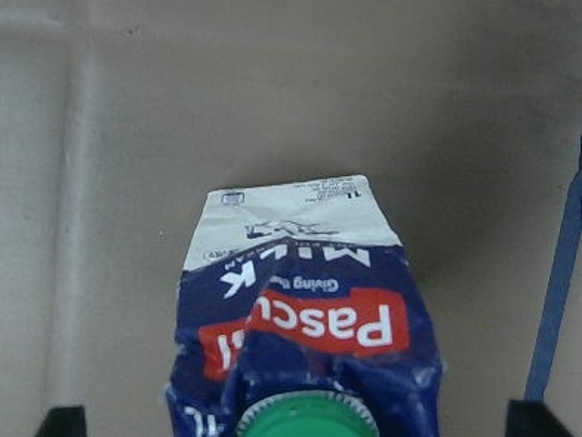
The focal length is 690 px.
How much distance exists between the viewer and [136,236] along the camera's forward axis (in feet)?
1.066

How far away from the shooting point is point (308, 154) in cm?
31.8

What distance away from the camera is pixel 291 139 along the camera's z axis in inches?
12.42

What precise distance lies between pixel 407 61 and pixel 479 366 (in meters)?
0.153

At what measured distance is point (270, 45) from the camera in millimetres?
304

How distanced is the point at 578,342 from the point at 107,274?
9.04 inches

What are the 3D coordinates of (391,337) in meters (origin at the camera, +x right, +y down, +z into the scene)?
(0.023, 0.027, 0.163)

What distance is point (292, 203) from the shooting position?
0.958 feet

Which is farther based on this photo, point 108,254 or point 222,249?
point 108,254

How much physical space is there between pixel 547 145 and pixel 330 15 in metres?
0.115

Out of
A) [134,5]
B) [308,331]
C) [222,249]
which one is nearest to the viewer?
[308,331]

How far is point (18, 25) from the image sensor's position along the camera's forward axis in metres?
0.297

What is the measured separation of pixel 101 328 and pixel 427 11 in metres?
0.214

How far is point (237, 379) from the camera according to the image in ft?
0.494

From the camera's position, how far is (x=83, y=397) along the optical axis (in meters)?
0.346

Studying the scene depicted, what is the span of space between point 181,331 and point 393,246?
0.071m

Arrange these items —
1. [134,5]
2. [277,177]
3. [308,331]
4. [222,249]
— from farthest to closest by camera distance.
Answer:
[277,177]
[134,5]
[222,249]
[308,331]

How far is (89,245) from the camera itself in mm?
325

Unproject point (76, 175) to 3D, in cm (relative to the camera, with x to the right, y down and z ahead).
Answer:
(-10.1, -2.0, 31.6)

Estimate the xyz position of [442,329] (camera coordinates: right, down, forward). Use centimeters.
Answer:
(7.3, 5.3, 34.2)

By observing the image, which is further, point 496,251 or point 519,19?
point 496,251

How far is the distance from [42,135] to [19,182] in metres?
0.026

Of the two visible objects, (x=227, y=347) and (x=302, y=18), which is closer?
(x=227, y=347)
